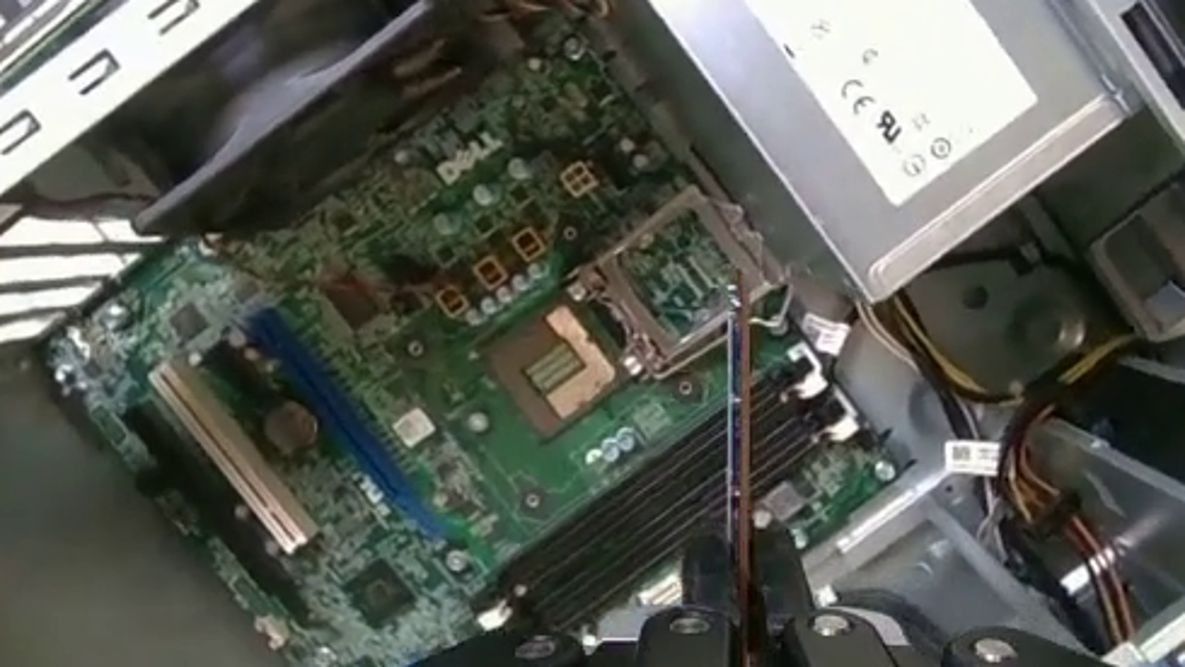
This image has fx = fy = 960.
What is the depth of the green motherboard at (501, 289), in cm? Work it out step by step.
Actual size ~ 24.2 cm
Endpoints: (193, 540), (674, 150)
Size in pixels = sqrt((674 - 193)**2 + (540 - 150)**2) = 619 px
Depth = focal length * actual size / size in pixels = 960 * 24.2 / 619 = 37.5 cm
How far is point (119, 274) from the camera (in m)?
0.36
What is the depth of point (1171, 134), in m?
0.22
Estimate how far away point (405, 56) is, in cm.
25.1
